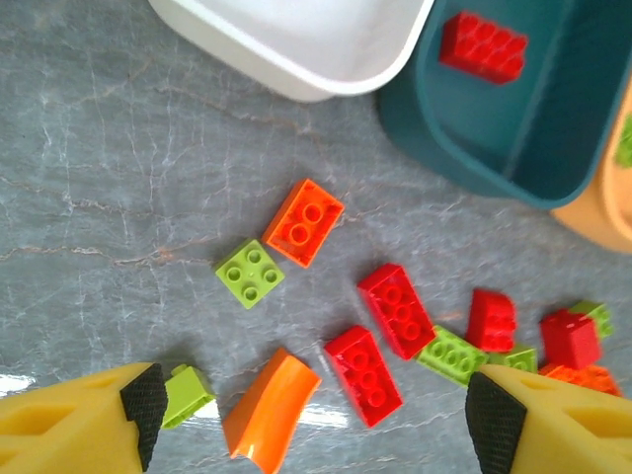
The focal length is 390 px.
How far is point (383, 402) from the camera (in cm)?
27.3
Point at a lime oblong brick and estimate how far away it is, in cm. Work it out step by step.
Pixel: (452, 357)
Opposite edges: (442, 375), (462, 340)
Apparent span = √((462 − 442)² + (375 − 340)²) = 40 px
Physical span ≈ 3.2 cm
Depth = focal length × physical span ÷ apparent span = 390 × 3.2 ÷ 40 = 31.2 cm
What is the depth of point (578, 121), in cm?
29.6
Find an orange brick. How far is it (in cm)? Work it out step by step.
Pixel: (297, 232)
Opposite edges: (283, 254), (324, 190)
Apparent span = √((324 − 283)² + (254 − 190)²) = 76 px
Physical span ≈ 4.9 cm
Depth = focal length × physical span ÷ apparent span = 390 × 4.9 ÷ 76 = 25.1 cm
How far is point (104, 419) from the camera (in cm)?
6.8
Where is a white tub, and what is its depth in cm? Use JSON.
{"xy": [312, 49], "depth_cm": 26.0}
